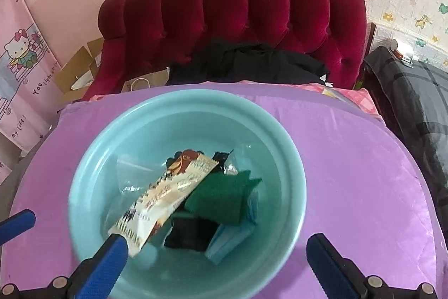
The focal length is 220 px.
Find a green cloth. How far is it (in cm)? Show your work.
Location: (219, 199)
Edges: (210, 220), (230, 175)
Span in pixels = √((230 - 210)² + (220 - 175)²) = 49 px
Physical span ≈ 5.7 cm
Depth = focal length × physical span / span in pixels = 220 × 5.7 / 49 = 25.6 cm
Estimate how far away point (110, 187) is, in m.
0.271
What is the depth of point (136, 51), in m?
0.856
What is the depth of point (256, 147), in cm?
26.3
